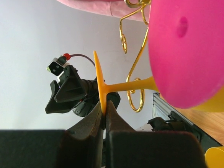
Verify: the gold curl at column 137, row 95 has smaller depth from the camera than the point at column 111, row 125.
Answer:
no
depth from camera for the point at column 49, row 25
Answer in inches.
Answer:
around 28 in
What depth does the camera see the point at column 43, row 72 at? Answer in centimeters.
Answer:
around 77 cm
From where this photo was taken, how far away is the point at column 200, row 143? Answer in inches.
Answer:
around 22 in
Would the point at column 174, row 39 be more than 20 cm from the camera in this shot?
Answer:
no
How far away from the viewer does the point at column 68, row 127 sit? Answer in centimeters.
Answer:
around 88 cm
